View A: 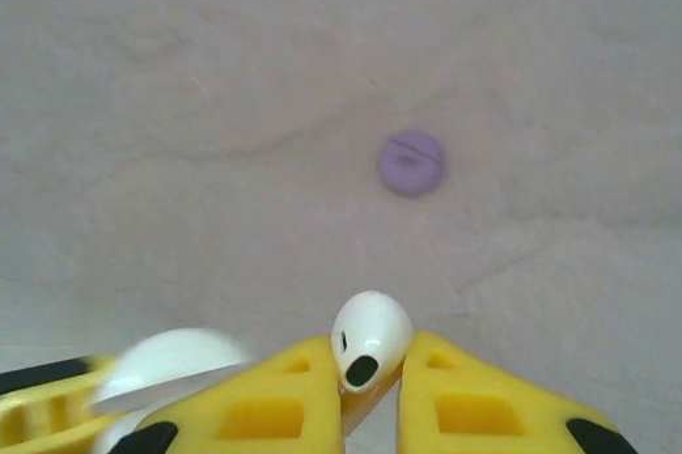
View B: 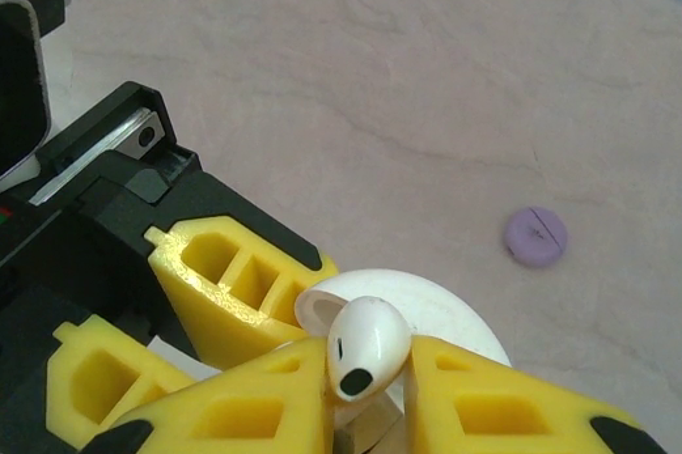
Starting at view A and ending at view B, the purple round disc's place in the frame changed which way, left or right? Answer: Right
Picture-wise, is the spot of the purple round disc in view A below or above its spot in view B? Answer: Above
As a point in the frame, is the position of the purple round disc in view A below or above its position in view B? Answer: Above
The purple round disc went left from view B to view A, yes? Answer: Yes
